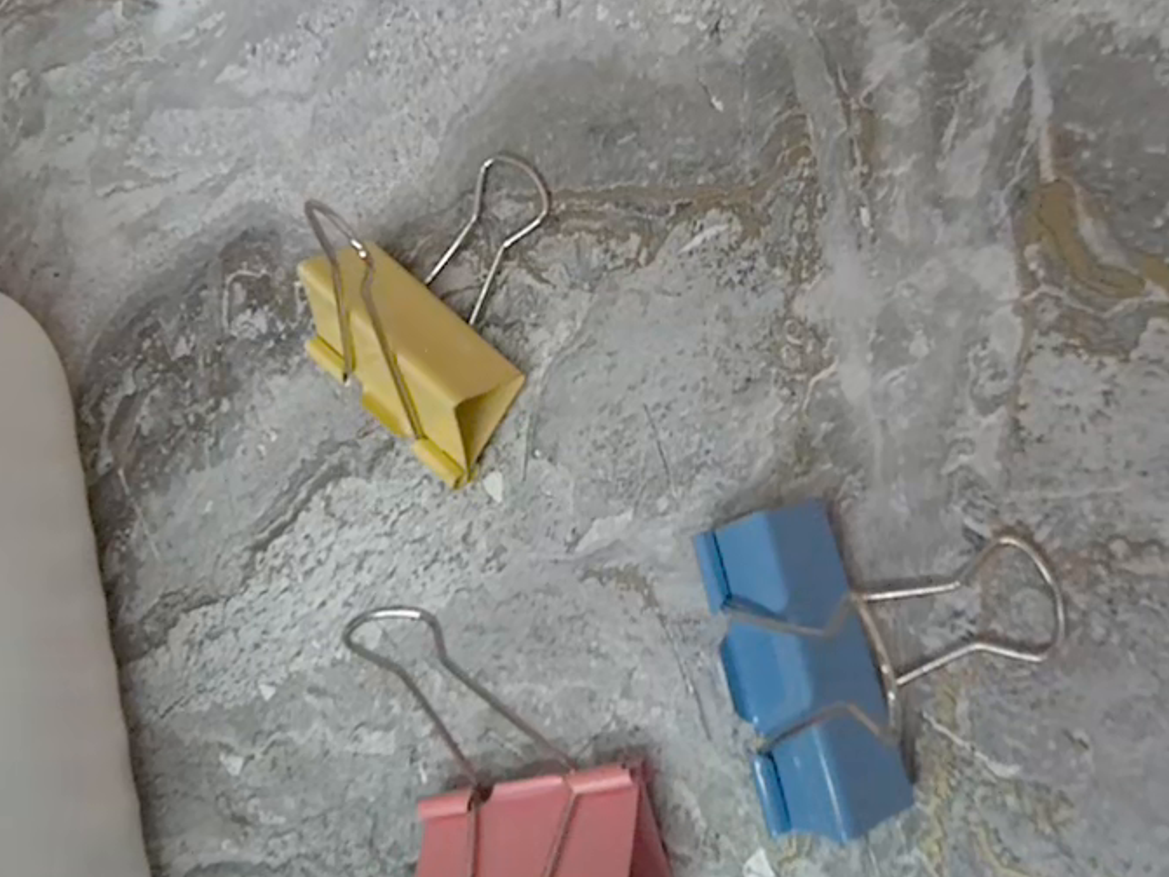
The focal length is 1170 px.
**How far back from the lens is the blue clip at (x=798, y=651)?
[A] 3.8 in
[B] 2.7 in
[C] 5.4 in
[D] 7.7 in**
[D] 7.7 in

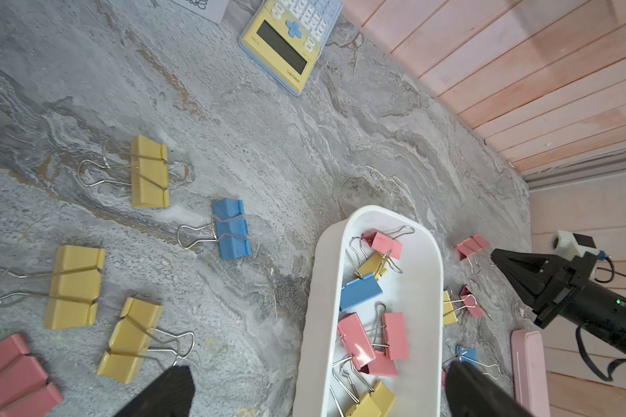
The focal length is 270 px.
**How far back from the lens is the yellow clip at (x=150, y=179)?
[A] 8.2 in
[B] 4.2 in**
[A] 8.2 in

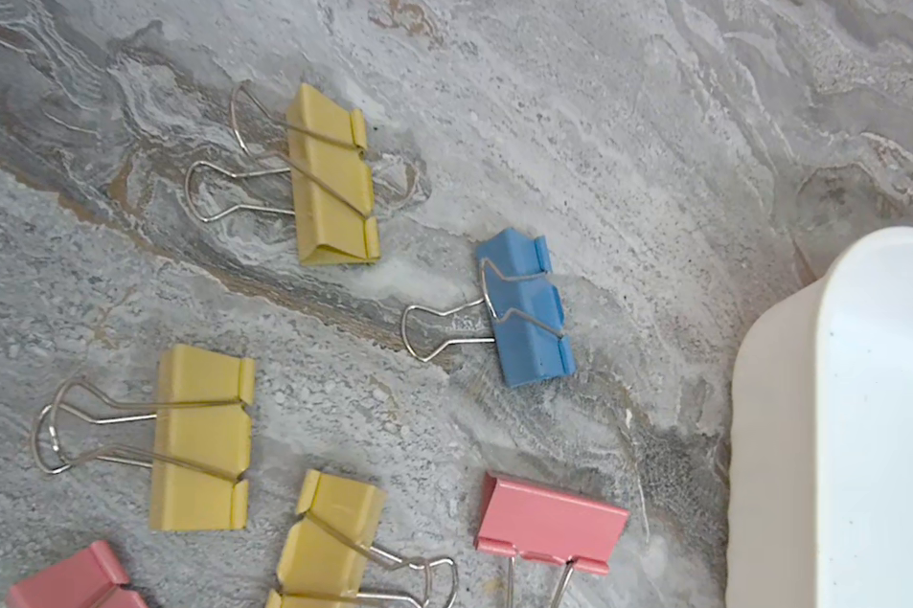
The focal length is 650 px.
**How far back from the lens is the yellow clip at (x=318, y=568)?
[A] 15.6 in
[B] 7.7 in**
[B] 7.7 in

